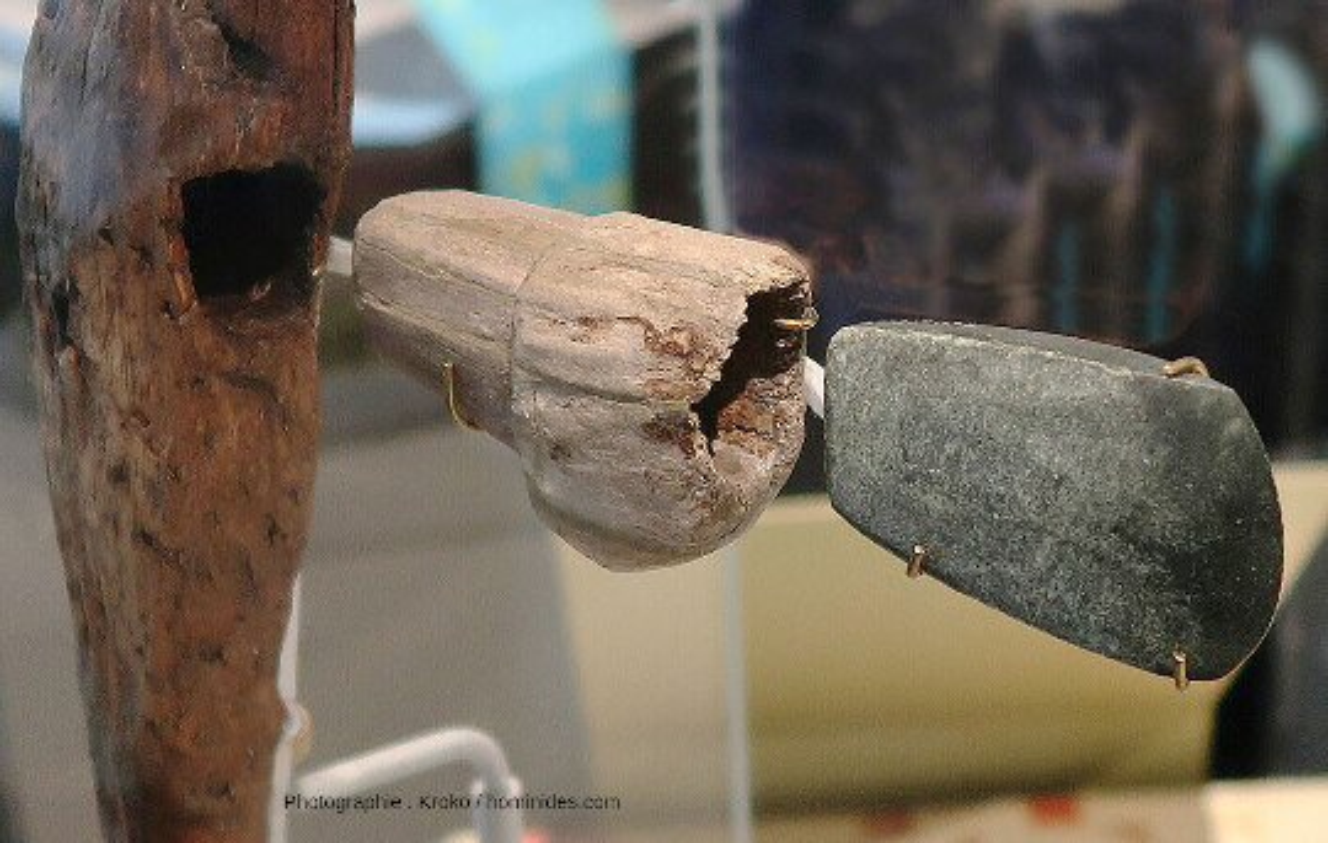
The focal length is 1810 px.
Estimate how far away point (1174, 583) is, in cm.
28.5
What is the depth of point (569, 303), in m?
0.31
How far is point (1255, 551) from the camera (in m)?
0.28
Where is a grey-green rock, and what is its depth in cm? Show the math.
Location: (1063, 485)
Edges: (827, 377), (1280, 588)
Size in the image = √((1280 - 827)² + (588 - 377)²) = 500 px
Real size ≈ 8.0 cm
Distance = focal length × real size / size in the image = 1810 × 8.0 / 500 = 29.0 cm
